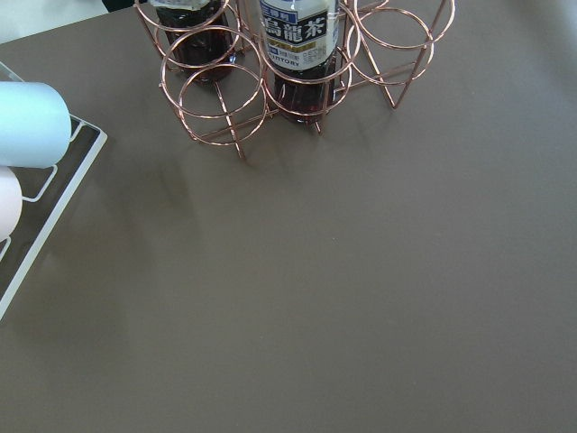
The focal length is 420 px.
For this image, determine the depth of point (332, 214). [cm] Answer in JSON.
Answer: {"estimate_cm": 45.0}
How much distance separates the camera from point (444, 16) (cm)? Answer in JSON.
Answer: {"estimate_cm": 49.9}
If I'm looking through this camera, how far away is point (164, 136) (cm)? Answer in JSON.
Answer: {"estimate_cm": 47.3}
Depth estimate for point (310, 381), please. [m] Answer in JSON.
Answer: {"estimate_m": 0.415}
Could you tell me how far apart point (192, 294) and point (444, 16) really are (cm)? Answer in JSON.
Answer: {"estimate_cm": 43.5}
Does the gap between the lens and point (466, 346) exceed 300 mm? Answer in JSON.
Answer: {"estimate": true}
